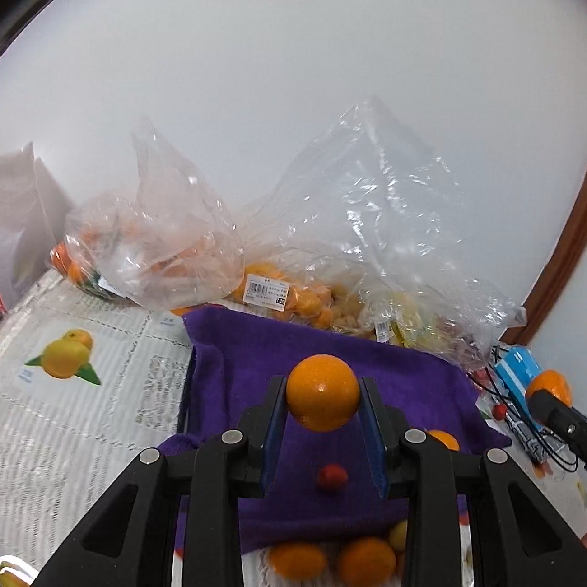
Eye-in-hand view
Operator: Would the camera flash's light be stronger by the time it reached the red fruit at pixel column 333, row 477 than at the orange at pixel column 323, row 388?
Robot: No.
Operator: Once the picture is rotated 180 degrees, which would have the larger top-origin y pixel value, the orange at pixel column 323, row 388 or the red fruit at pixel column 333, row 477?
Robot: The orange.
